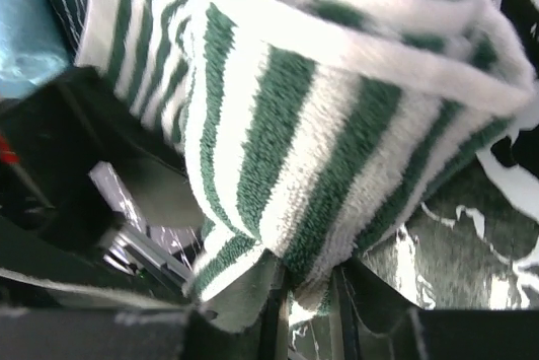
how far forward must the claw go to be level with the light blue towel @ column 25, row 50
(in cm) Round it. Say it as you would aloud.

Twenty-five centimetres.

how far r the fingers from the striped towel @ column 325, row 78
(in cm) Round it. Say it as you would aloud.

Eight centimetres.

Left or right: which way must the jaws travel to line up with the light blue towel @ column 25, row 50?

Left.

